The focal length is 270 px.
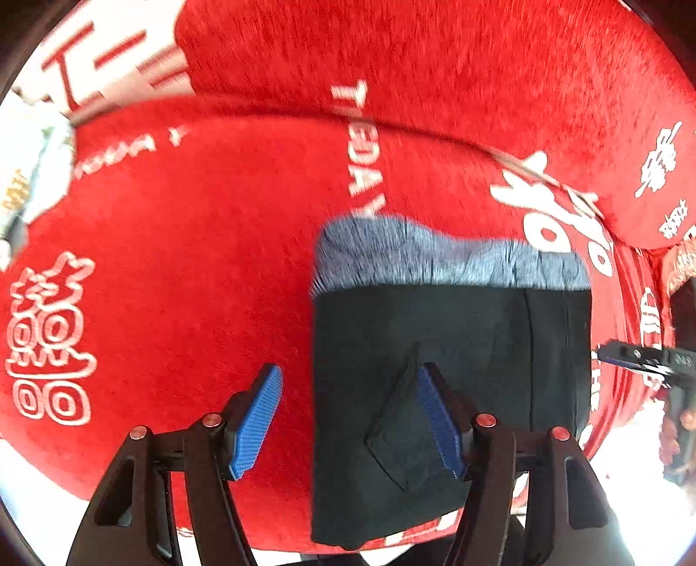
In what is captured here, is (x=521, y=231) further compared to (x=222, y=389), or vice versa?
(x=521, y=231)

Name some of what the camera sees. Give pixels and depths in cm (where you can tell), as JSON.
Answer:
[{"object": "fold ridge", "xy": [435, 133]}, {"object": "folded black pants", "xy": [453, 348]}, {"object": "red plush cover", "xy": [174, 261], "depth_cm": 19.7}]

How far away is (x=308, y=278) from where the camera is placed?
216mm

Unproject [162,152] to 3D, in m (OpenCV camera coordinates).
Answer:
(-0.204, -0.153, 0.212)

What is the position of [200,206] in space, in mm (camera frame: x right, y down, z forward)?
(-135, -78, 212)

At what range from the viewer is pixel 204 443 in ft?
0.204

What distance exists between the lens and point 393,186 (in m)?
0.253

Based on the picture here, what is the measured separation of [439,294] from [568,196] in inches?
15.09

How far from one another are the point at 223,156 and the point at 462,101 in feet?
0.832

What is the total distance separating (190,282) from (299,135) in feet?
0.613

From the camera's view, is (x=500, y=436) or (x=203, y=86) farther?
(x=203, y=86)

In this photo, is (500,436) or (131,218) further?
(131,218)

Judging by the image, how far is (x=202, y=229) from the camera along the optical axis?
0.208m

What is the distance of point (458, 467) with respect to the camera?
6.4cm

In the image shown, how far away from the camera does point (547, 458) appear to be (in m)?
0.052

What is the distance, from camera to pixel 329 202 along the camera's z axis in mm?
238

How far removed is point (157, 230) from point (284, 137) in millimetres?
160

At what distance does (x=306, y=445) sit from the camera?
178 mm
